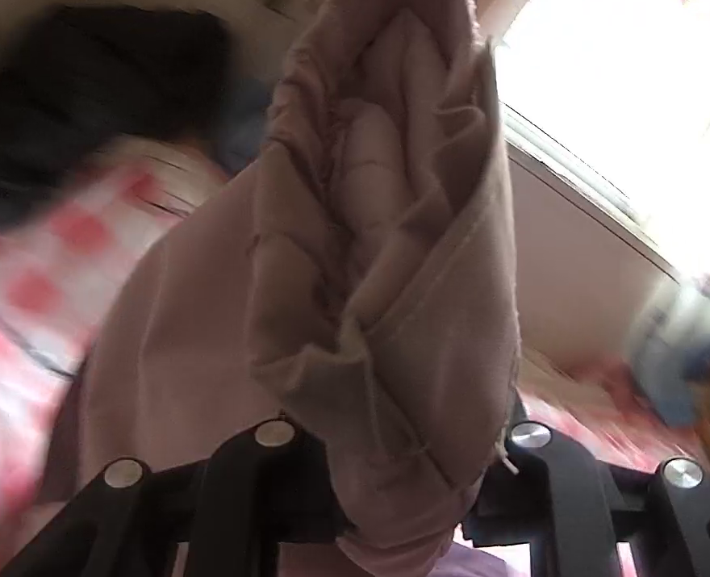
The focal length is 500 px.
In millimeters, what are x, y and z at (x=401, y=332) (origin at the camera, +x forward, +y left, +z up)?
(71, -7, -6)

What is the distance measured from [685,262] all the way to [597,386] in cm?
44.0

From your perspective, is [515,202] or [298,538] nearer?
[298,538]

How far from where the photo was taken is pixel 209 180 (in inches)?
30.35

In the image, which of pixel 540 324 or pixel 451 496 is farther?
pixel 540 324

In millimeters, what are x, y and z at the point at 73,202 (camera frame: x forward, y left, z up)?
(567, 369, 98)

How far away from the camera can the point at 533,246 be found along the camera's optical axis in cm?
116.4

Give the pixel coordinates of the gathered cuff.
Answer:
[402,204]

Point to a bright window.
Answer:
[684, 2]

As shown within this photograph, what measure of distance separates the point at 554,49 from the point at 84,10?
105.6 cm

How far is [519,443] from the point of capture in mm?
78

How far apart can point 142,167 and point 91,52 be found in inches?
7.35

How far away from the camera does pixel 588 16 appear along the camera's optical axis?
3.325ft

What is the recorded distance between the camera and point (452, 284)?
0.072 m

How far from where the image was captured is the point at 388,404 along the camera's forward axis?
70 mm

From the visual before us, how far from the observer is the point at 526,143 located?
1.070 m

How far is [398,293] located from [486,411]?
0.074 feet

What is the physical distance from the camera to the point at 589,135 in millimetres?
1161

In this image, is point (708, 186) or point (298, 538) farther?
point (708, 186)
